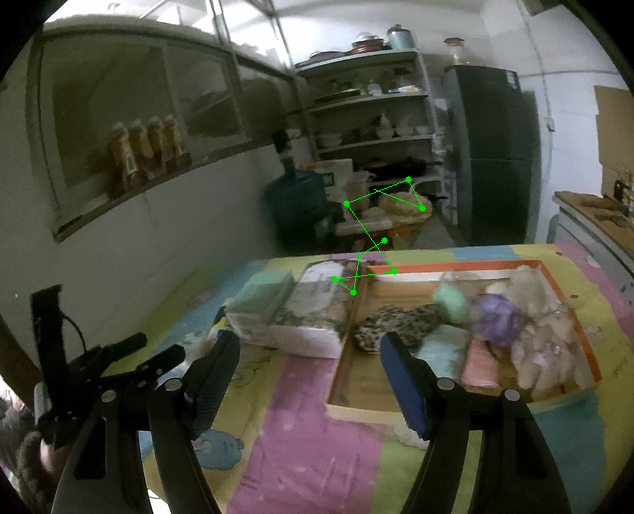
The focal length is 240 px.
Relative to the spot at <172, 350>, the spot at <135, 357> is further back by 16 cm.
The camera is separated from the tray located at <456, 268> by 32 cm.
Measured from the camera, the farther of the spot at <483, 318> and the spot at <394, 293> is the spot at <394, 293>.
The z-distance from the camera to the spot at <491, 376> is 17 cm.
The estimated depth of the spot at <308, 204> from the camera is 102 cm.
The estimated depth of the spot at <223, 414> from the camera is 24 cm.
